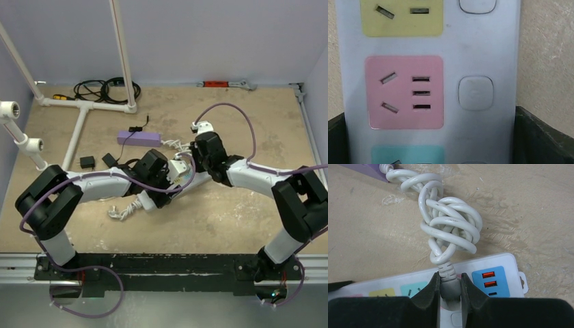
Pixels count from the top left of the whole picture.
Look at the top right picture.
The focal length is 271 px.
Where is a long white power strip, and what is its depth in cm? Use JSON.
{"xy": [432, 52], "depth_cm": 11.5}
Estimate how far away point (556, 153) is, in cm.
9.2
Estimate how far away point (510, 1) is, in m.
0.112
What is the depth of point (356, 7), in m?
0.111
